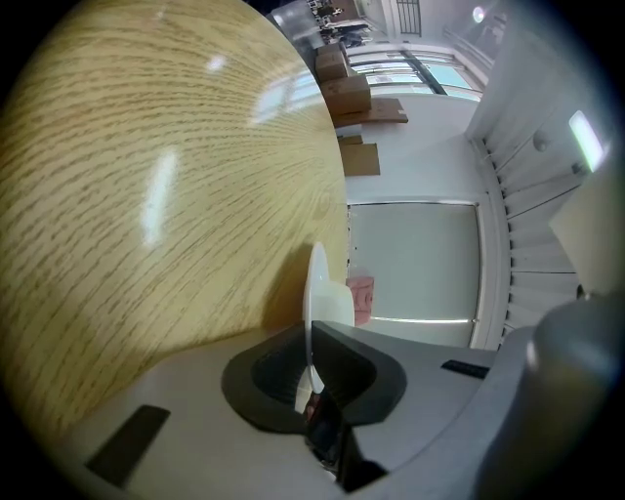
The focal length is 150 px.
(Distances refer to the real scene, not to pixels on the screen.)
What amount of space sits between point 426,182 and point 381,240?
3.447 feet

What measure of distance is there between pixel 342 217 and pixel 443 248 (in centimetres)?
215.1

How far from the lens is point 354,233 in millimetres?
2087

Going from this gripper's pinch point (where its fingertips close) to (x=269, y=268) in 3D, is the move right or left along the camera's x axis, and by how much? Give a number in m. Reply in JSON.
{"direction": "left", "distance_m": 0.033}

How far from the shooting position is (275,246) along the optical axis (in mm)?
95

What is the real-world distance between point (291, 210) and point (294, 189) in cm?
1.8

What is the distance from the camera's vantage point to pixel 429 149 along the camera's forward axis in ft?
5.120

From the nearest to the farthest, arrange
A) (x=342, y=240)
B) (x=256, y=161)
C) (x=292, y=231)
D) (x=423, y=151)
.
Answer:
(x=256, y=161), (x=292, y=231), (x=342, y=240), (x=423, y=151)

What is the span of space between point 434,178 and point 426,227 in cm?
70.0

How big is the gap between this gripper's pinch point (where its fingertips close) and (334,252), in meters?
0.173

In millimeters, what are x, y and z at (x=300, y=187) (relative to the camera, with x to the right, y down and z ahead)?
(-8, -55, 124)

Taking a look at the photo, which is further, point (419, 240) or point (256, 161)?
point (419, 240)

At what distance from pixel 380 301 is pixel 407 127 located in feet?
8.984

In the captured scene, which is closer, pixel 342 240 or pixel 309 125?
pixel 309 125

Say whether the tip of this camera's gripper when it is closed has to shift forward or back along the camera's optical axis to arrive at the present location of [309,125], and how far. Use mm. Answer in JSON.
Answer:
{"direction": "forward", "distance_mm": 24}

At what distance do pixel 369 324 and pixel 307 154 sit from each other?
2.266 m

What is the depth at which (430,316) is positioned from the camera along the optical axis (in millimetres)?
1577

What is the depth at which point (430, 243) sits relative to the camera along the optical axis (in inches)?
65.82

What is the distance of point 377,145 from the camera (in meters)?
1.867

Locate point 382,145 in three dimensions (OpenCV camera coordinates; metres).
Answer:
(1.116, -1.613, 1.839)

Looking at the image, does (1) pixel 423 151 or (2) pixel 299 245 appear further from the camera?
(1) pixel 423 151

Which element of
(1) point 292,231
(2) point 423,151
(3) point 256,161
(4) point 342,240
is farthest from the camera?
(2) point 423,151

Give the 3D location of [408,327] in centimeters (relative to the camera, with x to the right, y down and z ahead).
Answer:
(137.5, 107.8, 167.6)

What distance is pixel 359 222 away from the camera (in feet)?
6.813

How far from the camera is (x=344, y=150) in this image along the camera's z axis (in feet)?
6.565

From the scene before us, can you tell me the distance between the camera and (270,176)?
0.278 ft

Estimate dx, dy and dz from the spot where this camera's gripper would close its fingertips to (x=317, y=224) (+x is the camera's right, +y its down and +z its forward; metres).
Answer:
(0.002, -0.084, 0.063)
